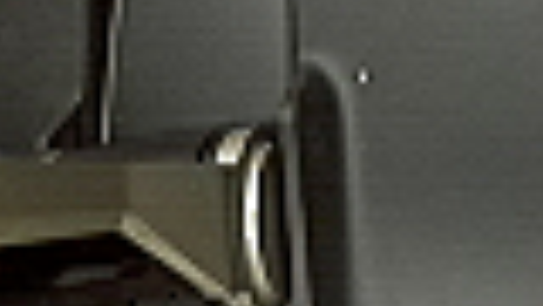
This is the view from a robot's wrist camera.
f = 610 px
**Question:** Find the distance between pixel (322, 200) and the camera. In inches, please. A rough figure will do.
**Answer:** 16 in.

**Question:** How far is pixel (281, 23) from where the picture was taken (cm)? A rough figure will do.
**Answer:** 48 cm.

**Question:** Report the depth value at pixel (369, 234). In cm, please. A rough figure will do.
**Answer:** 40 cm.

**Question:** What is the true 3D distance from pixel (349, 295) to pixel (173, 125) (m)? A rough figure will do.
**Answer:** 0.21 m.

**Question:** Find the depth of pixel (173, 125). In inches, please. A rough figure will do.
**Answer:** 20 in.

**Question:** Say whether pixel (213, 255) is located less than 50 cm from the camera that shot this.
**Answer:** Yes.

